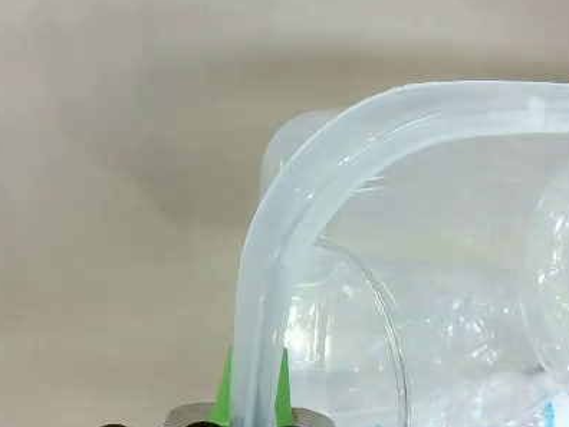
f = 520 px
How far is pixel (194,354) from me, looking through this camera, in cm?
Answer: About 33.7 cm.
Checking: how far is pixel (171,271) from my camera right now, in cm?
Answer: Estimated at 31.4 cm.
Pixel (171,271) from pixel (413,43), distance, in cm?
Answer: About 20.3 cm, straight-line.
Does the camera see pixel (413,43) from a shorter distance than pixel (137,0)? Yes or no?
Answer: no
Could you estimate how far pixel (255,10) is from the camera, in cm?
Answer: Approximately 27.4 cm.
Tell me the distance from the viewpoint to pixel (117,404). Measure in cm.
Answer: Somewhere near 33.8 cm.
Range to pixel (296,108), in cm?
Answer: Looks like 29.8 cm.
